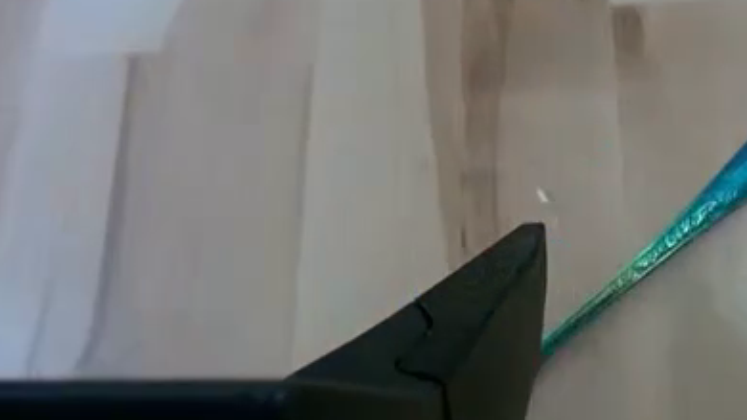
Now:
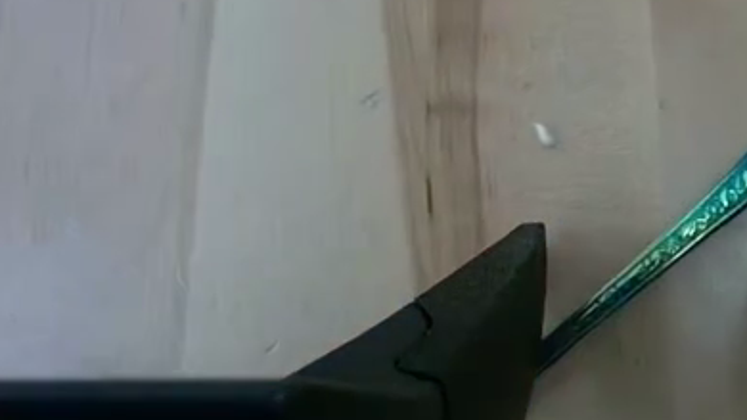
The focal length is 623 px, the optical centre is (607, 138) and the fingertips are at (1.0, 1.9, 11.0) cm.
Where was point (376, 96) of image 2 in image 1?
[426, 169]
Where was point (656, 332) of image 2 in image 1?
[629, 338]
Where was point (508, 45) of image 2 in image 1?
[518, 132]
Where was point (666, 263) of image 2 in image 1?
[626, 287]
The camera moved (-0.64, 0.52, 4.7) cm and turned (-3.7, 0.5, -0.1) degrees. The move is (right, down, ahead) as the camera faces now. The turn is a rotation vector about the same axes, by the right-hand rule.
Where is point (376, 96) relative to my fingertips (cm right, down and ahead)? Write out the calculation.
Same point in image 1: (426, 169)
Lens distortion: small
Without the rotation = (426, 169) rotated by (3.7, -0.5, 0.1) degrees = (420, 128)
Parallax in x = 420 - 376 = 44 px
Pixels from centre = 420 - 607 = -187 px
Depth = (focal length * move right - pixels from centre * move ahead) / parallax = (623 * (-0.64) - (-187) * 4.7) / 44 = (-398.72 - (-878.9)) / 44 = 480.18 / 44 = 10.9 cm
Right of the camera = (x - centre x) * depth / focal length = (376 - 607) * 10.9 / 623 = -4.0 cm
Down from the camera = (y - centre y) * depth / focal length = (96 - 138) * 10.9 / 623 = -0.7 cm
From the fingertips = (right, down, depth) - fingertips = (-4.0, -0.7, 10.9) - (1.0, 1.9, 11.0) = (-5.0, -2.6, -0.1) cm
Would closing now pinch that exact spot? no
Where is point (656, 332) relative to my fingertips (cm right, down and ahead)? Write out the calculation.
Same point in image 1: (629, 338)
Lens distortion: small
Without the rotation = (629, 338) rotated by (3.7, -0.5, 0.1) degrees = (623, 294)
Parallax in y = 294 - 332 = -38 px
Pixels from centre = 294 - 138 = 156 px
Depth = (focal length * move down - pixels from centre * move ahead) / parallax = (623 * 0.52 - 156 * 4.7) / (-38) = (323.96 - 733.2) / (-38) = -409.24 / (-38) = 10.8 cm
Right of the camera = (x - centre x) * depth / focal length = (656 - 607) * 10.8 / 623 = 0.8 cm
Down from the camera = (y - centre y) * depth / focal length = (332 - 138) * 10.8 / 623 = 3.4 cm
From the fingertips = (right, down, depth) - fingertips = (0.8, 3.4, 10.8) - (1.0, 1.9, 11.0) = (-0.2, 1.5, -0.2) cm
Would closing now pinch that exact spot? maybe
